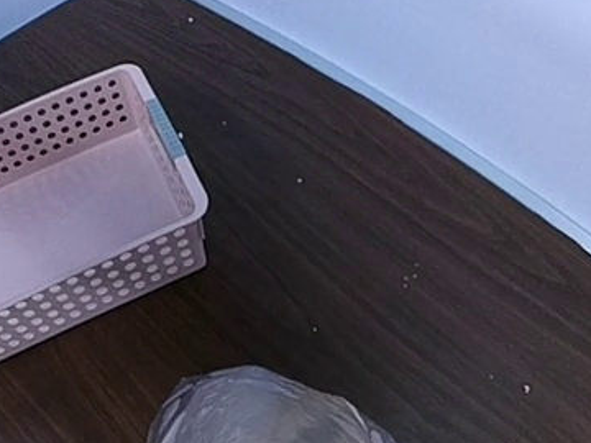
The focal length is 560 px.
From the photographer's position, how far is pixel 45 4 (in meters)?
0.751

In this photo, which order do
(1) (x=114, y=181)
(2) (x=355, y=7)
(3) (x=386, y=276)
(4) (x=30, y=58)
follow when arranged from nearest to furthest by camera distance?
1. (3) (x=386, y=276)
2. (1) (x=114, y=181)
3. (2) (x=355, y=7)
4. (4) (x=30, y=58)

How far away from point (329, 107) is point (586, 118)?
26.7cm

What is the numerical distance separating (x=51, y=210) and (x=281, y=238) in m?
0.228

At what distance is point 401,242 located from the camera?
493mm

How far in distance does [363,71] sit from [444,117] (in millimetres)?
110

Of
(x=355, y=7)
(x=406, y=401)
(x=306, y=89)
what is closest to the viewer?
(x=406, y=401)

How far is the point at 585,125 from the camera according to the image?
17.73 inches

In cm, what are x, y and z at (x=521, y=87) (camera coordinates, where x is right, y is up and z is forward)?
(20.9, 12.7, 48.2)

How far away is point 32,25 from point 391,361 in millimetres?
659

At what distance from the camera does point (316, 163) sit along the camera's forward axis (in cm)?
54.6

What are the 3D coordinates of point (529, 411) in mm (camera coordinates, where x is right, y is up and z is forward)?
(187, -150, 401)

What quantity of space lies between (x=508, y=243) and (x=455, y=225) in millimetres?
53

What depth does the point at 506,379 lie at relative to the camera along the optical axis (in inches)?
16.40

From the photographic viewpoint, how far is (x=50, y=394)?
1.344 ft

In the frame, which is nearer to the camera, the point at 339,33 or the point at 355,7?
the point at 355,7

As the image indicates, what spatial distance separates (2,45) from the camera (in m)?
0.679

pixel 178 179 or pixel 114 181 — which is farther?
pixel 114 181

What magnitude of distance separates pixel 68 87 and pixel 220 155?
166 mm

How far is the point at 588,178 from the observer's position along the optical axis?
18.88 inches

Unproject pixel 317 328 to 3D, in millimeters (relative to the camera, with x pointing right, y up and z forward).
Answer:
(18, -87, 444)

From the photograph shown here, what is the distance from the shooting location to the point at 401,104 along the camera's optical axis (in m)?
0.601

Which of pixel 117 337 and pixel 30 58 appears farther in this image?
pixel 30 58
